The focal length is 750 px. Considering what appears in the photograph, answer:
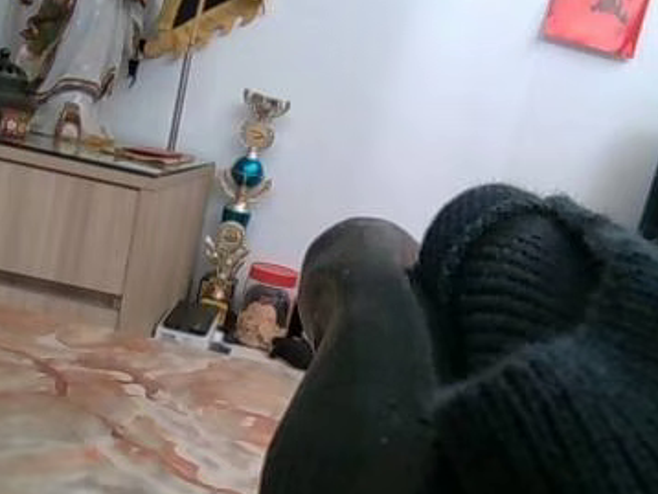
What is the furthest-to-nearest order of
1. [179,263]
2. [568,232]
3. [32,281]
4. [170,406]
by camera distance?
[179,263] > [32,281] > [170,406] > [568,232]

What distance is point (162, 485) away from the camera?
0.509 meters

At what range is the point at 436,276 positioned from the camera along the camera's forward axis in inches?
3.14

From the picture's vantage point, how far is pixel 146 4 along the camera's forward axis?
4.362 feet

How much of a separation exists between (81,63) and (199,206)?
0.314 metres

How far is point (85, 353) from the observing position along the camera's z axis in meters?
0.735

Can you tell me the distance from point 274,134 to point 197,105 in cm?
16.9

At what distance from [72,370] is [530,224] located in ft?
2.200

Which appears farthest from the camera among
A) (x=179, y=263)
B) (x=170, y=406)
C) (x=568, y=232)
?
(x=179, y=263)

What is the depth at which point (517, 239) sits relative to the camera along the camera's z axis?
0.075 metres

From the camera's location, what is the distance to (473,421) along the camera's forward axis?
0.247 ft

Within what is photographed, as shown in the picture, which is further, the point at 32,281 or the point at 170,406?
the point at 32,281

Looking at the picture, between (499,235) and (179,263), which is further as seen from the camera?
(179,263)

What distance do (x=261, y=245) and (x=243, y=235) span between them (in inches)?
4.44

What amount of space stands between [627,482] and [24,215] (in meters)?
1.009

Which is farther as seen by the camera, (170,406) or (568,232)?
(170,406)

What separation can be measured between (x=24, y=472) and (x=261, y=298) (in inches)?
36.20

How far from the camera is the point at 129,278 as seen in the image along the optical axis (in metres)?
0.995

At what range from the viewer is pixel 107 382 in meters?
0.674

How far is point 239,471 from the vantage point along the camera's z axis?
0.562 metres

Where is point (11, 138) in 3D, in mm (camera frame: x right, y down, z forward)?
(-435, -148, 1022)

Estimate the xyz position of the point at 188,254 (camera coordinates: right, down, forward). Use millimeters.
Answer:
(-261, 16, 1376)

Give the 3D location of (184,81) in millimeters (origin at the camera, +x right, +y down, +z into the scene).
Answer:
(-293, -333, 1524)
